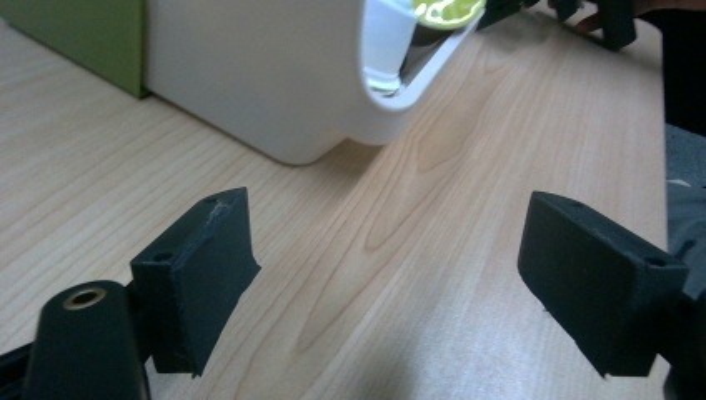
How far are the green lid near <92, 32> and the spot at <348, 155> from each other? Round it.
About 14 cm
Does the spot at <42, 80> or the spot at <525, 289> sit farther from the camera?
The spot at <42, 80>
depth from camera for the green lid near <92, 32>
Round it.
About 18 cm
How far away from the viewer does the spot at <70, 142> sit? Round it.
About 17 cm
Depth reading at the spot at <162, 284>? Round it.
About 6 cm
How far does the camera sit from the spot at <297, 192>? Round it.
About 17 cm
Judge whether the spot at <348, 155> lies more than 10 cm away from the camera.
Yes
